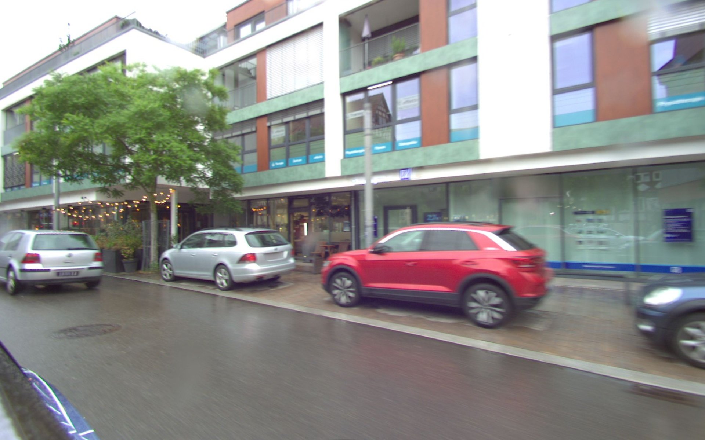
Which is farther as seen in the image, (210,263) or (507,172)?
(507,172)

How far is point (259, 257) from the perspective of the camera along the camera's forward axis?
8.48 meters

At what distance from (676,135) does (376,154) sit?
25.5 feet

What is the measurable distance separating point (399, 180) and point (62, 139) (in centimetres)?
1010

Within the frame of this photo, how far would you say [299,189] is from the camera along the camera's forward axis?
579 inches

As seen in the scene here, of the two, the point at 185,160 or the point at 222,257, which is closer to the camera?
the point at 222,257

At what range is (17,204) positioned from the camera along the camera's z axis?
22.2 meters

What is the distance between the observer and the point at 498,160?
10.4 meters

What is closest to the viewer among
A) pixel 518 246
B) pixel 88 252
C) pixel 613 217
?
pixel 518 246

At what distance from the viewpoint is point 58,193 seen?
1875 centimetres

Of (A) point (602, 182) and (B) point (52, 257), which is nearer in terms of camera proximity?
(B) point (52, 257)

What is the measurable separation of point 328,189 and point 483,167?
19.3 feet

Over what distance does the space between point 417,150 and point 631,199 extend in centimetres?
596

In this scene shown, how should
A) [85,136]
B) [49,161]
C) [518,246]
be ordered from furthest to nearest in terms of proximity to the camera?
[49,161] → [85,136] → [518,246]

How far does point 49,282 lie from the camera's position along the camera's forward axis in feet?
24.1

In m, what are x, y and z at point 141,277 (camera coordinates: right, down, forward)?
(-6.68, 1.85, 11.92)

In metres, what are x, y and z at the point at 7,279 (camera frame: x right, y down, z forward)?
(-7.44, 1.31, 8.04)

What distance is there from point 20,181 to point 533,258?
27.6 metres

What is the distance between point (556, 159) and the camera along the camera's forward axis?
9579 millimetres

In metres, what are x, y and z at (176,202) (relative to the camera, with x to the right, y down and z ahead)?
(-9.67, -0.90, 20.70)

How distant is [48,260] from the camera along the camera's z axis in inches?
294

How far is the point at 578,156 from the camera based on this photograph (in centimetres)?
930

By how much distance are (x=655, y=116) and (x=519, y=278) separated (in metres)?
6.25
